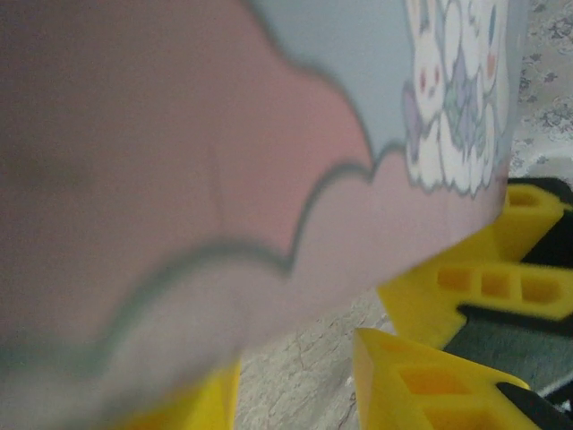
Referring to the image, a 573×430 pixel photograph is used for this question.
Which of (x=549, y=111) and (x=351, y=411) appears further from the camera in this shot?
(x=549, y=111)

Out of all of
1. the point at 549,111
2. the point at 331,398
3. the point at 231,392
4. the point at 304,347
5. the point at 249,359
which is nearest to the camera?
the point at 231,392

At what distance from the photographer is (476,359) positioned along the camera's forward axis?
11.1 cm

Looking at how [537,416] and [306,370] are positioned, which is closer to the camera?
[537,416]

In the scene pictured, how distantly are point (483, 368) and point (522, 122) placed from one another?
572 millimetres

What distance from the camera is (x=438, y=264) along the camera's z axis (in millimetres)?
120

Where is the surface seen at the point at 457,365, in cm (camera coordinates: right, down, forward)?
(3.3, 3.0, 6.9)

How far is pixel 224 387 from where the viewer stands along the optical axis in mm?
76

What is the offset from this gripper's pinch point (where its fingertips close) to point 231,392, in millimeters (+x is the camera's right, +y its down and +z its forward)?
(-16, 8, -9)

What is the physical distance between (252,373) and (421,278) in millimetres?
75

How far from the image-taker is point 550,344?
0.313ft

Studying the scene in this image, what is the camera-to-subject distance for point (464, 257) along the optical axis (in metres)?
0.145

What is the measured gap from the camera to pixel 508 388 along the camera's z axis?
0.060 metres

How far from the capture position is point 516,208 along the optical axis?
0.133 m

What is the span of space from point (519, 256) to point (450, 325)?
0.180 ft

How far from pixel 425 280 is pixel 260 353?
0.071 m

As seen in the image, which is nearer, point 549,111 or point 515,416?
point 515,416

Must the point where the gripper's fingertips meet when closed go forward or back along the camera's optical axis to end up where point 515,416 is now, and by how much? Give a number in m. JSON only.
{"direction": "back", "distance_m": 0.040}

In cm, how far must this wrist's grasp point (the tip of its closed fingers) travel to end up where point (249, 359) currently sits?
5.1

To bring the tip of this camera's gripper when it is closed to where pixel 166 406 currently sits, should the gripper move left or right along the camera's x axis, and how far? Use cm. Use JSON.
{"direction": "left", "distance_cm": 2.1}

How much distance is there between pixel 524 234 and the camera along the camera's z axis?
0.133 meters

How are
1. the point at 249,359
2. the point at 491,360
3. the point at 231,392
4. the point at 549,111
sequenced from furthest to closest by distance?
1. the point at 549,111
2. the point at 249,359
3. the point at 491,360
4. the point at 231,392

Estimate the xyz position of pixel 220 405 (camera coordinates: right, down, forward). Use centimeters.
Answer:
(-1.5, 4.0, 7.3)

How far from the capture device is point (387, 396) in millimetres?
61

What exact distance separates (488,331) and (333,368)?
0.368 feet

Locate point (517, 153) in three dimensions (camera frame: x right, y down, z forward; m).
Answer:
(0.348, -0.095, 0.535)
